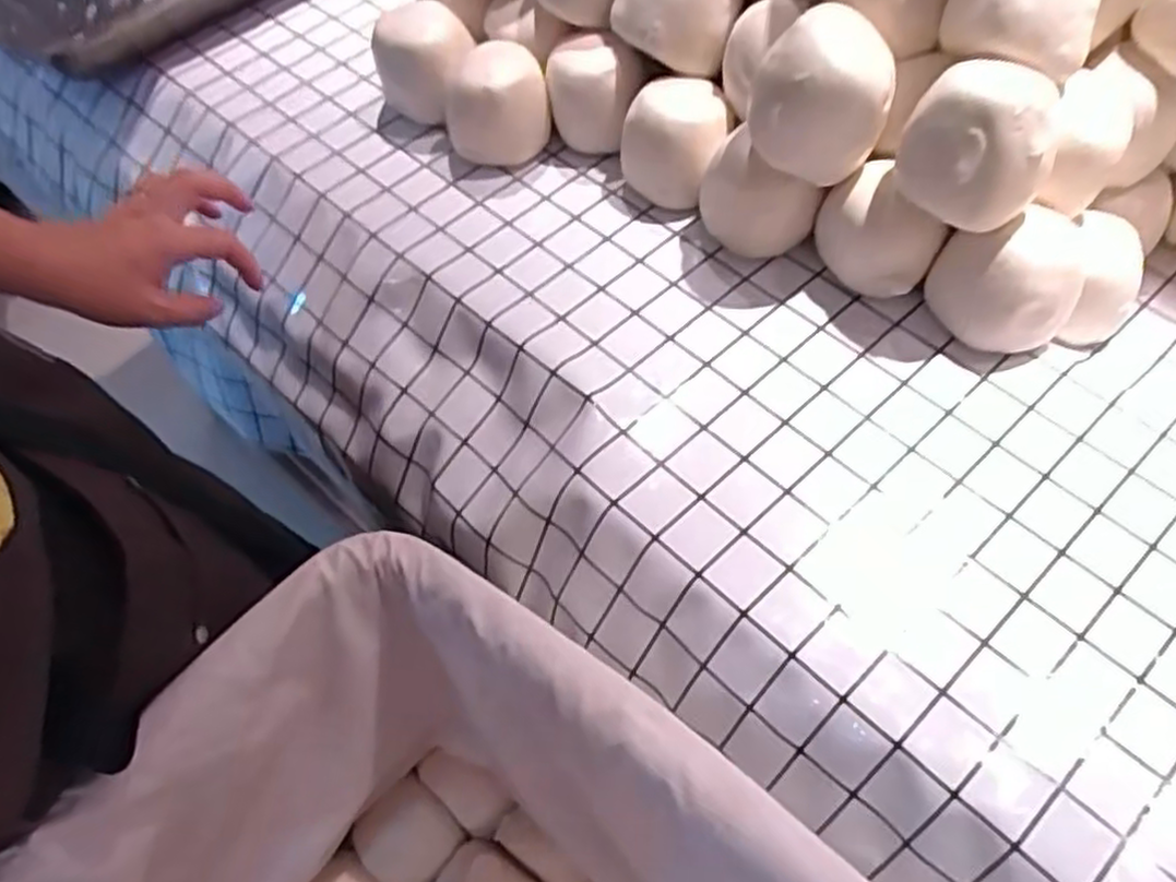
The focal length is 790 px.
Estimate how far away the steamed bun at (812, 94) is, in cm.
51.5
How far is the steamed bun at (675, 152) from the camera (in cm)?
61.1
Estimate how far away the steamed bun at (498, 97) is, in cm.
65.1
